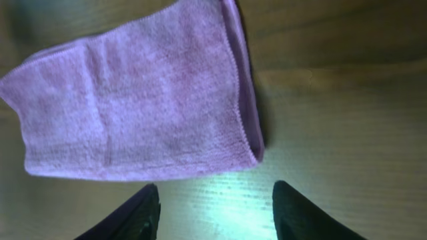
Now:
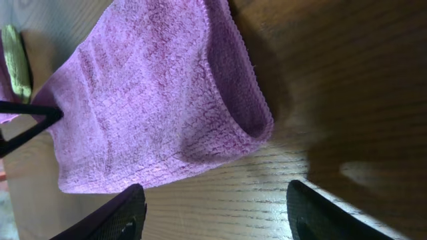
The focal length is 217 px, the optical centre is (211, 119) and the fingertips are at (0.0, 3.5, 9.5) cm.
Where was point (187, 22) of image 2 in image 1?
[216, 68]
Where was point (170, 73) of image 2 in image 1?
[191, 98]
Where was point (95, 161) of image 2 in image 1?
[87, 150]
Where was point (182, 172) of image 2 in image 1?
[197, 174]
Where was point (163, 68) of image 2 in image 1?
[186, 92]
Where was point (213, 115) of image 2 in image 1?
[237, 144]
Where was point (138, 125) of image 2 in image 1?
[147, 129]
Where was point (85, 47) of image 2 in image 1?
[94, 45]
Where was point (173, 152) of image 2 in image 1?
[195, 160]
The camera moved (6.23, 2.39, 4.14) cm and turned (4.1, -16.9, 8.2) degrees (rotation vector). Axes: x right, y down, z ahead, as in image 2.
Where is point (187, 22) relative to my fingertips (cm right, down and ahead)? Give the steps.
Match in image 1: (216, 68)
Lens distortion: small
Without the rotation = (216, 68) rotated by (-4.1, 16.9, -8.2) degrees = (275, 77)
Disparity in x = 275 - 187 = 88 px
Pixels from centre = 275 - 211 = 64 px
Depth = (focal length × move right - pixels from centre × move ahead) / disparity = (217 × 6.23 - 64 × 4.14) / 88 = (1351.91 - 264.96) / 88 = 1086.95 / 88 = 12.4 cm
Right of the camera = (x - centre x) × depth / focal length = (187 - 211) × 12.4 / 217 = -1.4 cm
Down from the camera = (y - centre y) × depth / focal length = (22 - 119) × 12.4 / 217 = -5.5 cm
Offset = (right, down, depth) - fingertips = (-1.4, -5.5, 12.4) - (0.0, 3.5, 9.5) = (-1.4, -9.0, 2.9) cm
Is that point where the fingertips would close? no
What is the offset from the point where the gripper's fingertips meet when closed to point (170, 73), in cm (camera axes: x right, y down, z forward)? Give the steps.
Match in image 1: (191, 98)
Lens distortion: small
Without the rotation = (191, 98) rotated by (-4.1, 16.9, -8.2) degrees = (254, 112)
Disparity in x = 254 - 170 = 84 px
Pixels from centre = 254 - 211 = 43 px
Depth = (focal length × move right - pixels from centre × move ahead) / disparity = (217 × 6.23 - 43 × 4.14) / 84 = (1351.91 - 178.02) / 84 = 1173.89 / 84 = 14.0 cm
Right of the camera = (x - centre x) × depth / focal length = (170 - 211) × 14.0 / 217 = -2.6 cm
Down from the camera = (y - centre y) × depth / focal length = (73 - 119) × 14.0 / 217 = -3.0 cm
Offset = (right, down, depth) - fingertips = (-2.6, -3.0, 14.0) - (0.0, 3.5, 9.5) = (-2.6, -6.5, 4.5) cm
Is that point where the fingertips would close? no
